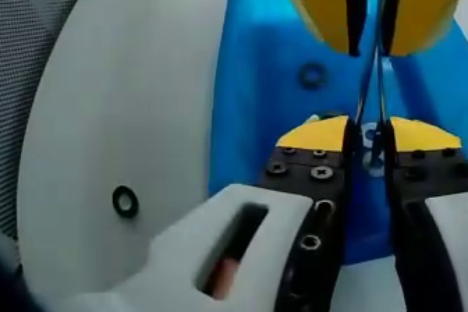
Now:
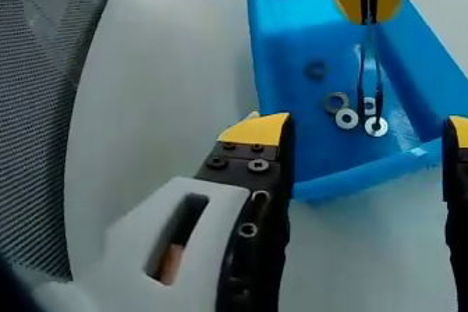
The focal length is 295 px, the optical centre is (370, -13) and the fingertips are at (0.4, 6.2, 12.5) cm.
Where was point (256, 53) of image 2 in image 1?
[228, 45]
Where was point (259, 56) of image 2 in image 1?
[233, 49]
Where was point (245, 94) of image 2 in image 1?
[213, 93]
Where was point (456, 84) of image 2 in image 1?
out of view
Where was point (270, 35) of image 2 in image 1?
[259, 24]
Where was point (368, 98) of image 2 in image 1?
[370, 124]
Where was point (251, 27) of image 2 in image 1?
[228, 11]
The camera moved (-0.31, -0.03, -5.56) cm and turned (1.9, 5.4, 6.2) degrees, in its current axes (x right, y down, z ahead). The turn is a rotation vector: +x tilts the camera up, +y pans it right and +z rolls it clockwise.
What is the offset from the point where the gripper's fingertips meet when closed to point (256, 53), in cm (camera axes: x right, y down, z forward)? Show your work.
Match in image 1: (228, 45)
Lens distortion: noticeable, but triangulation still works here
Corrected for the turn = (228, 45) rotated by (-1.9, -5.4, -6.2) degrees = (199, 76)
Shift in x = 199 - 256 = -57 px
Pixels from centre = 199 - 370 = -171 px
Depth = (focal length * move right - pixels from centre * move ahead) / shift = (295 * (-0.31) - (-171) * (-5.56)) / (-57) = (-91.45 - 950.76) / (-57) = -1042.21 / (-57) = 18.3 cm
Right of the camera ~ -7.5 cm
Down from the camera ~ 4.4 cm
From the fingertips = (right, down, depth) - fingertips = (-7.5, 4.4, 18.3) - (0.4, 6.2, 12.5) = (-7.9, -1.8, 5.8) cm
Would closing now pinch that exact spot? no
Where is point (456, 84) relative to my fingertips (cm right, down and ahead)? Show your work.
Match in image 1: out of view, so can't triangulate
Estimated depth ~ 17.3 cm
Right of the camera ~ 5.4 cm
Down from the camera ~ 6.0 cm
From the fingertips = (right, down, depth) - fingertips = (5.4, 6.0, 17.3) - (0.4, 6.2, 12.5) = (5.0, -0.2, 4.8) cm
Would closing now pinch that exact spot? no
